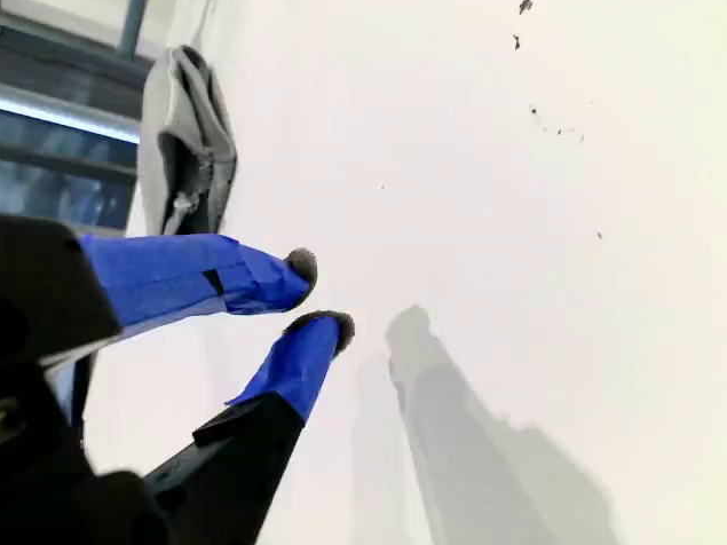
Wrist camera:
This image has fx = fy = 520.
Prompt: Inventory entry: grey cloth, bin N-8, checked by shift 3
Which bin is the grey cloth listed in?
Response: Bin N-8

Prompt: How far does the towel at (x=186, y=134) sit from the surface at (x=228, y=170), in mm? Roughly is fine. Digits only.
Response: 35

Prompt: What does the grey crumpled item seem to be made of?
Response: Fabric

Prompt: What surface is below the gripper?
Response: It is a plain white surface with a few dark marks.

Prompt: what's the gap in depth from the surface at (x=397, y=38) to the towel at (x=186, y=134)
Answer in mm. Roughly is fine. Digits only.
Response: 146

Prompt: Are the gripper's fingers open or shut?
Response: They are slightly open, with a small gap between the tips.

